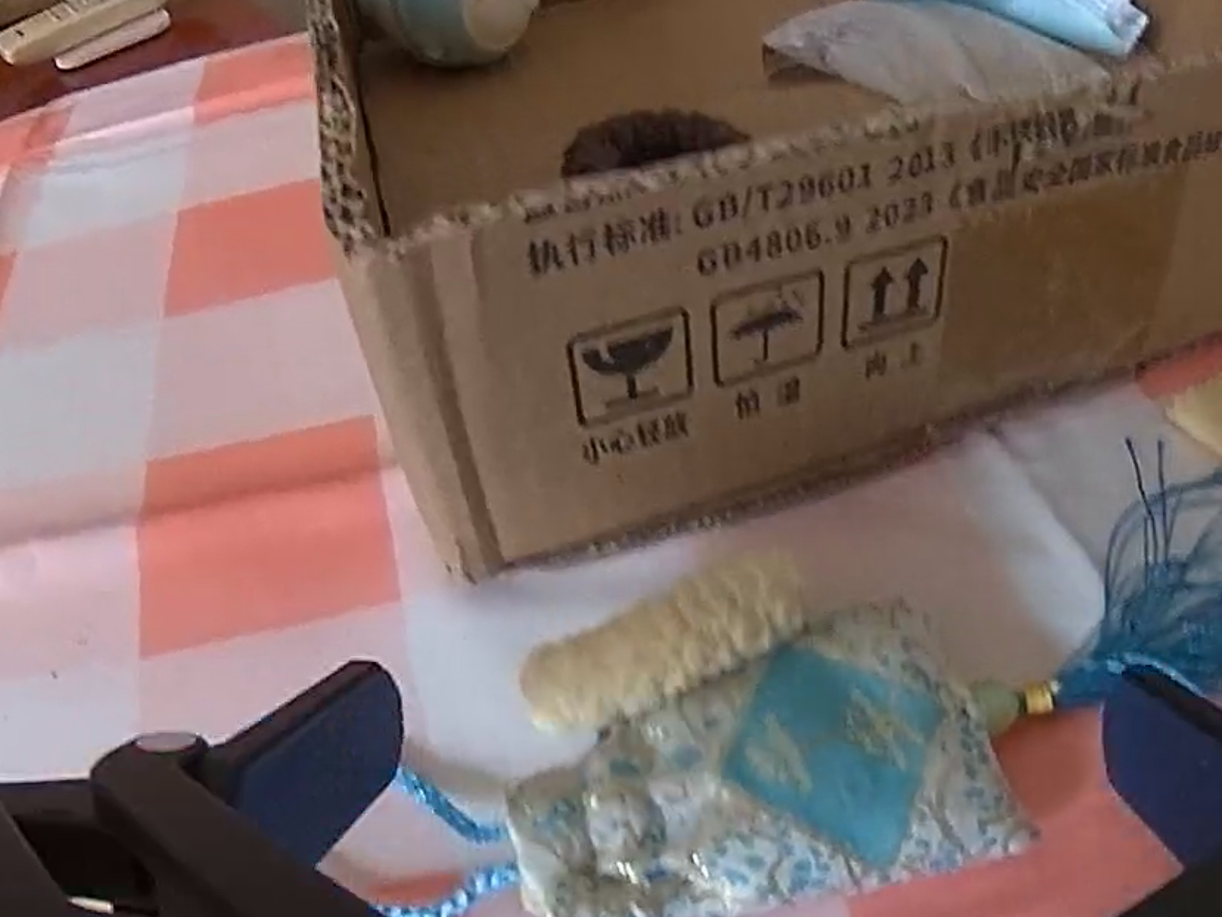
To reach the pink-and-white checked cloth at column 106, row 339, the cream fluffy roll at column 674, row 642 would have to move horizontally in the image, toward the left.
direction to move the cardboard box at column 917, row 295 to reach the pink-and-white checked cloth at column 106, row 339, left or right: left
toward the cream fluffy roll at column 674, row 642, the camera-relative depth direction for the pink-and-white checked cloth at column 106, row 339: closer
